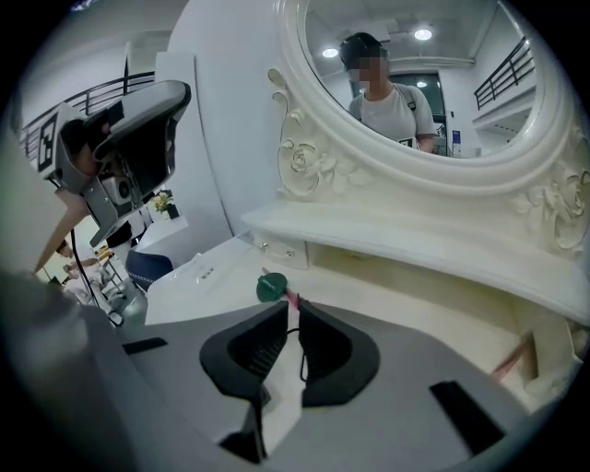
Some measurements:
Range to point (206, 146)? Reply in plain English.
Roughly 66.8 cm.

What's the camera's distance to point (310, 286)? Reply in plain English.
21.7 cm.

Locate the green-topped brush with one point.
(271, 288)

